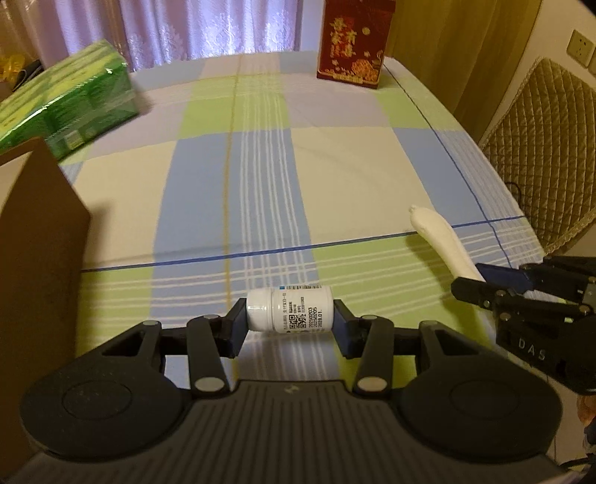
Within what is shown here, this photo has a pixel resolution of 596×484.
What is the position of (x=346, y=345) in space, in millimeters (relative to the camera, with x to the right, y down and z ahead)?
(23, 46, 110)

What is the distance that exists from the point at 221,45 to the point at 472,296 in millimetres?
1491

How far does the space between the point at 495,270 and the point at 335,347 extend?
0.470 feet

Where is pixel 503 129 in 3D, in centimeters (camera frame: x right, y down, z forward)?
(65.2, -33.0, 62.5)

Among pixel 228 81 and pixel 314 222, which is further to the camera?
pixel 228 81

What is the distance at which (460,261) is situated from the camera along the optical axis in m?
0.19

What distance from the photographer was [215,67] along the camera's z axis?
0.45 metres

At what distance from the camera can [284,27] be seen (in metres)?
1.11

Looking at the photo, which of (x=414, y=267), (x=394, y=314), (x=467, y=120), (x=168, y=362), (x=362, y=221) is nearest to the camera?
(x=168, y=362)

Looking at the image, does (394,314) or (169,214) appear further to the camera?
(169,214)

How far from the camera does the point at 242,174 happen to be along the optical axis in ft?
0.96

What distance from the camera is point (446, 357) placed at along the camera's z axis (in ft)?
0.21

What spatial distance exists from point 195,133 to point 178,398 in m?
0.34

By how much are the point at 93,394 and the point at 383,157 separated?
1.144ft

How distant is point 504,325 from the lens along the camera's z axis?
117 millimetres

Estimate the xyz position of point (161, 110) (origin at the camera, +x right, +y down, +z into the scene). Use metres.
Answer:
(-0.201, -0.194, 0.362)

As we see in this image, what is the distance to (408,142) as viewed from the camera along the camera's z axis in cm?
34.7

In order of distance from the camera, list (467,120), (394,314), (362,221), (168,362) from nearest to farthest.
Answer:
(168,362) → (394,314) → (362,221) → (467,120)

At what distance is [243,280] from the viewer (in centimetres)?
22.9

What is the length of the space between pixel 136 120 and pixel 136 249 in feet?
0.78

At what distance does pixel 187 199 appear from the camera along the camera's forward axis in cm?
27.2

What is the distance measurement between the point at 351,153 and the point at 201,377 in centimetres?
30.9

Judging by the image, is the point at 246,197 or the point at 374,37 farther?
the point at 374,37
